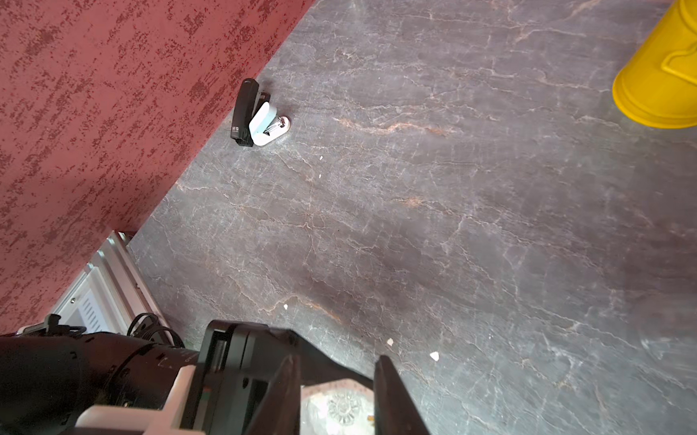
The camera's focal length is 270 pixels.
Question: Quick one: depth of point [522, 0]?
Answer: 15.6 inches

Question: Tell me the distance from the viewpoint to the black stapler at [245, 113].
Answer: 17.4 inches

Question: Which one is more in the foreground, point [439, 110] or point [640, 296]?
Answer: Point [640, 296]

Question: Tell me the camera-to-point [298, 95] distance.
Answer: 18.6 inches

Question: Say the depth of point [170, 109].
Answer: 19.2 inches

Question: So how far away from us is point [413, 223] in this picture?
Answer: 13.6 inches

